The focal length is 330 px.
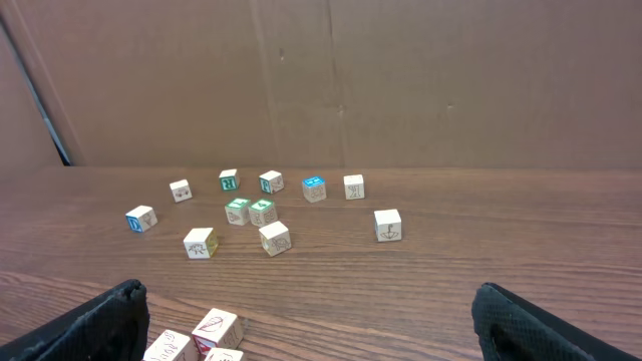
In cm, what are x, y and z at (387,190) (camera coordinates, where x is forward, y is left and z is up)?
(55.2, -11.8, -1.8)

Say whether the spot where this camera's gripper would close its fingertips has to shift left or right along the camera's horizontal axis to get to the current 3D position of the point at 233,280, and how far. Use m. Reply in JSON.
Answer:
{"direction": "left", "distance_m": 0.102}

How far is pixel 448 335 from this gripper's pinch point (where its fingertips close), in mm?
249

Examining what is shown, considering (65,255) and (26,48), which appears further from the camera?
(26,48)

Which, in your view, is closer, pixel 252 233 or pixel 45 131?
pixel 252 233

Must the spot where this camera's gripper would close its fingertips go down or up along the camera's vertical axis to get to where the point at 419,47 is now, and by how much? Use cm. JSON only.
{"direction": "up", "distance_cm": 25.1}

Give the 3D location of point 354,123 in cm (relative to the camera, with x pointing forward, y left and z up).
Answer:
(62.0, -7.0, 10.5)

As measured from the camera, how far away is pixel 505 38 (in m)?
0.492

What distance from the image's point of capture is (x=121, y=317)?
8.2 cm

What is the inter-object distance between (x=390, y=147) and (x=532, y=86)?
0.243 meters

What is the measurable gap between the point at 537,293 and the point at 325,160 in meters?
0.434

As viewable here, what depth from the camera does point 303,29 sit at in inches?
22.71

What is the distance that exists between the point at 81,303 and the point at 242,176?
0.355m

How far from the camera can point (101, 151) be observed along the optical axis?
2.894ft

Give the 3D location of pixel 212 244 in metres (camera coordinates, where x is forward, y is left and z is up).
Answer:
(0.443, 0.144, -0.089)

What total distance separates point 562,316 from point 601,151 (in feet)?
1.188

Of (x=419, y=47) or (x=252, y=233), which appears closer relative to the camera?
(x=252, y=233)

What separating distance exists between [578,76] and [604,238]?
254mm

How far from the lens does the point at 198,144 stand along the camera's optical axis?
757mm

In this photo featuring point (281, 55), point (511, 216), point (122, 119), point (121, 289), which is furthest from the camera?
point (122, 119)

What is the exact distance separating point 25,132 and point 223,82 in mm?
684

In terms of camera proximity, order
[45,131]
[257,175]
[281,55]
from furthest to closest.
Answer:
[45,131]
[257,175]
[281,55]

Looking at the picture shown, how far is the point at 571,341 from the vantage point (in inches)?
2.43

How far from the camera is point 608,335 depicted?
270 millimetres

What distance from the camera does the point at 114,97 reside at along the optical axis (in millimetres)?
786

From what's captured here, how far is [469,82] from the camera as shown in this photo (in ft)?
1.742

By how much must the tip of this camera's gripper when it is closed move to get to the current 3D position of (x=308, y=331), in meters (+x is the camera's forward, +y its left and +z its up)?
(0.217, 0.009, -0.112)
